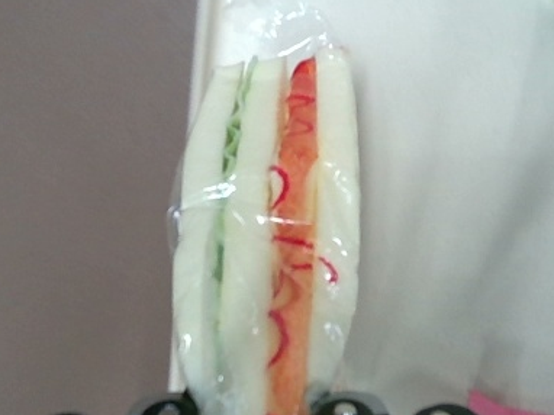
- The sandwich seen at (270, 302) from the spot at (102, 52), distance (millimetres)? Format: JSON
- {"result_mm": 168}
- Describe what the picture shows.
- A plastic-wrapped sandwich with green and orange-red fillings lies on a white surface beside a brownish-grey area, with dark round parts and a bit of pink along the bottom edge.
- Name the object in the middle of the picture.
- It is a sandwich in clear plastic wrap.
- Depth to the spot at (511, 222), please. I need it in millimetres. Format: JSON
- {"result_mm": 247}
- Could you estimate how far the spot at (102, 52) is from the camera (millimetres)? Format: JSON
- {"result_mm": 249}
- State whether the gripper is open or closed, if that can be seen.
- The gripper's state can't be told clearly, as only some dark round parts show at the bottom edge.
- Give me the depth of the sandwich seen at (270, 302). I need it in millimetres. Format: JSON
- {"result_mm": 131}
